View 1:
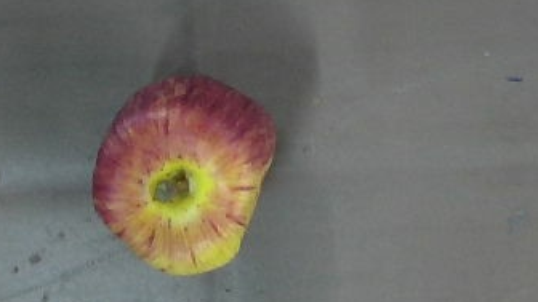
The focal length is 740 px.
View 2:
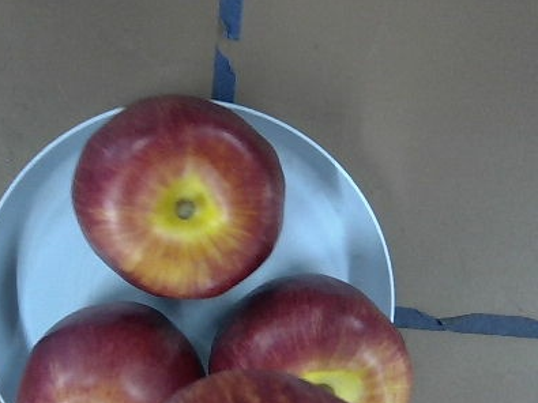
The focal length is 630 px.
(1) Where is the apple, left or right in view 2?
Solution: left
